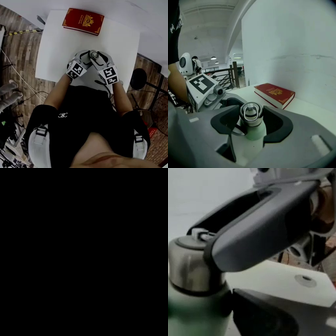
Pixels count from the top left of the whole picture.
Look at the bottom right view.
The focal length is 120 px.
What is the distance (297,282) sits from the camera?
13.86 inches

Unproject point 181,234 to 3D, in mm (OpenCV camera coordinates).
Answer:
(-324, -81, 489)

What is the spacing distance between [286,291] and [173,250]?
0.28 meters

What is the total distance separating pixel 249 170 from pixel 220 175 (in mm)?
795

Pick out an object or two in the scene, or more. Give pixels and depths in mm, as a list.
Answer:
- pale green bottle [190, 326]: 89 mm

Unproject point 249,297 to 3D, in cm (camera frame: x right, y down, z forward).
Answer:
(0.0, 3.9, 10.6)

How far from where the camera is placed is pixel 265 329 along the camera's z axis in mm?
86

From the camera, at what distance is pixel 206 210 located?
64.0cm

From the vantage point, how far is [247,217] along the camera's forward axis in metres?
0.07

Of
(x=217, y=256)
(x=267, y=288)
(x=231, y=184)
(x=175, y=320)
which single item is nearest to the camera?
(x=217, y=256)

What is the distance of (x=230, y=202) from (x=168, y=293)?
4.66 inches

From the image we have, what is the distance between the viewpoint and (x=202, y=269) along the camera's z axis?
8.4 centimetres

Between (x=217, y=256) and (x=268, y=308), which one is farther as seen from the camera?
(x=268, y=308)

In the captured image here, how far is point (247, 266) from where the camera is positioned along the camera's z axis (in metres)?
0.07

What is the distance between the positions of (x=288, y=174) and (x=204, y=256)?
0.348 ft

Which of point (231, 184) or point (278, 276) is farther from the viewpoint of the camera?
point (231, 184)

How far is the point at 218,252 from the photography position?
6.3cm

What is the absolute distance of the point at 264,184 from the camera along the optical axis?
0.13 m
